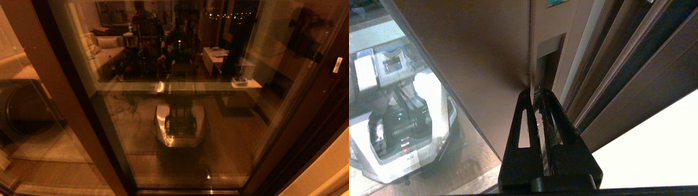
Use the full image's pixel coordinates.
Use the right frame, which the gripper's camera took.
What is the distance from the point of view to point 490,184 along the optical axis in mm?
983

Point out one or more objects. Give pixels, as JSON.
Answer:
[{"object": "bright wall", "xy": [654, 147]}]
